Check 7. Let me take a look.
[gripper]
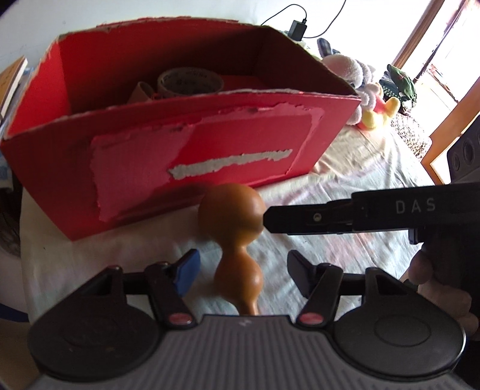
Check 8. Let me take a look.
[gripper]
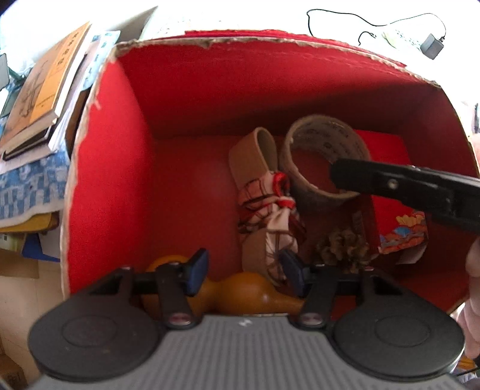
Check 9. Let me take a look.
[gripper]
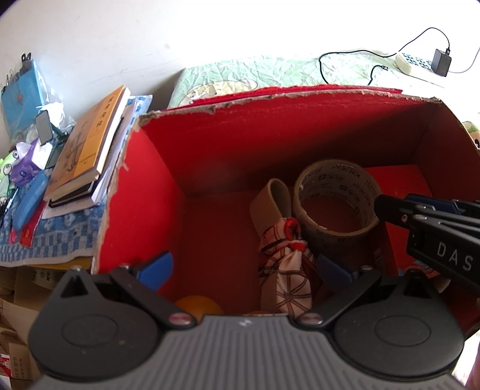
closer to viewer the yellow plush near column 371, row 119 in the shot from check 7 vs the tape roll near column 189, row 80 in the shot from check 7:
the tape roll
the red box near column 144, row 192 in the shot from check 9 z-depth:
17.1 centimetres
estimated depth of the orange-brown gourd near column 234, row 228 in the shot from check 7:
15.7 centimetres
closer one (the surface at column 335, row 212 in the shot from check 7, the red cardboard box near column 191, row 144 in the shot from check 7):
the surface at column 335, row 212 in the shot from check 7
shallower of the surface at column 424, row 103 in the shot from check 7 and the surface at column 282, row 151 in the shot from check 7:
the surface at column 282, row 151 in the shot from check 7
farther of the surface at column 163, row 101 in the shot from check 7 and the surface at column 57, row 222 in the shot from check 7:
the surface at column 57, row 222 in the shot from check 7
